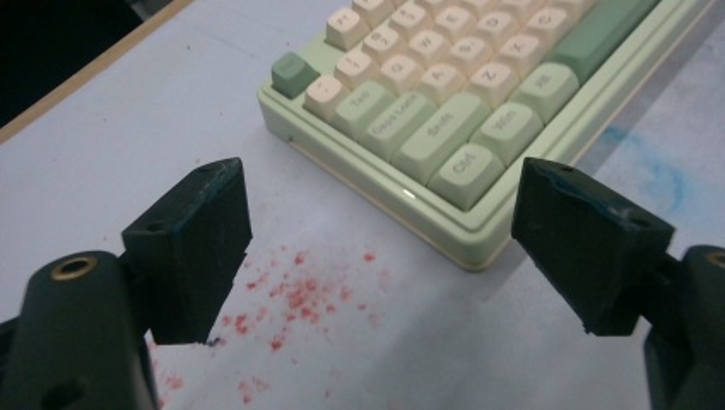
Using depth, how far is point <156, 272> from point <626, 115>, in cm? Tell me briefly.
Roughly 17.8 cm in a straight line.
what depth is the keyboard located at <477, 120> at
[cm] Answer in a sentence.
Its depth is about 14.0 cm.
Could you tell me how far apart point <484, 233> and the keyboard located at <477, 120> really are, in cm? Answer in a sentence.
It comes to 4.5 cm.
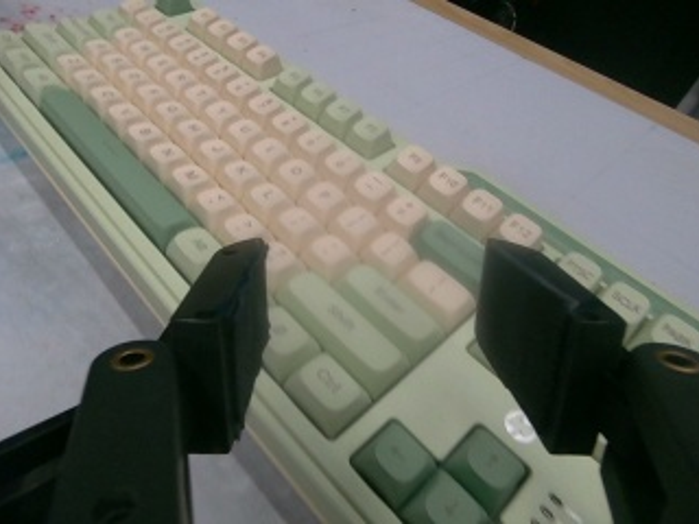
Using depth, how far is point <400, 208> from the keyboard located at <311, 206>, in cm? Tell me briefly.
Roughly 3.7 cm in a straight line.
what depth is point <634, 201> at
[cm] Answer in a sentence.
Its depth is about 29.1 cm.
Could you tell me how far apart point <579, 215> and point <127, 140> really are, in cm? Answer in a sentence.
It comes to 24.1 cm.
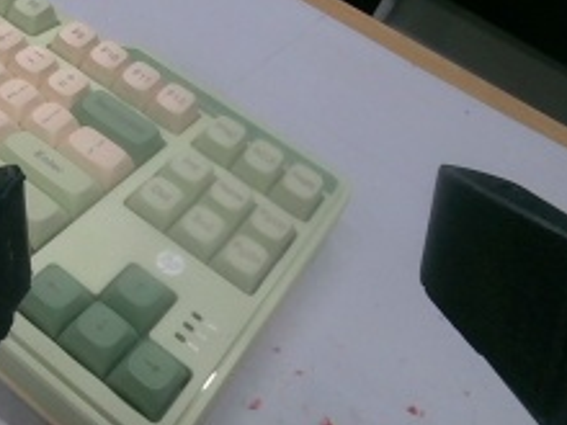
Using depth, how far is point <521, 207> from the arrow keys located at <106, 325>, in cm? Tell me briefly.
Roughly 11.8 cm in a straight line.
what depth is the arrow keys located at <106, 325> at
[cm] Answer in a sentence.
Its depth is about 16.1 cm.
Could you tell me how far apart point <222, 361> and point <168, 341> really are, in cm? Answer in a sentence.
It comes to 1.8 cm.
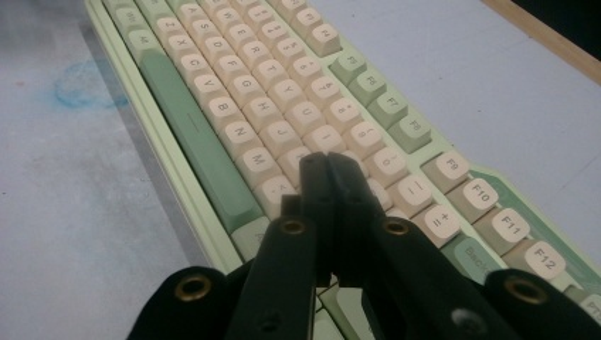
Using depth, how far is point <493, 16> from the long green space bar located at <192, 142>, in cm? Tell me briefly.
Roughly 35.3 cm in a straight line.
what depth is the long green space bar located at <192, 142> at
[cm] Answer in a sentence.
Its depth is about 15.0 cm.
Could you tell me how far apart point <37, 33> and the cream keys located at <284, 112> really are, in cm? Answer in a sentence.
It comes to 18.5 cm.
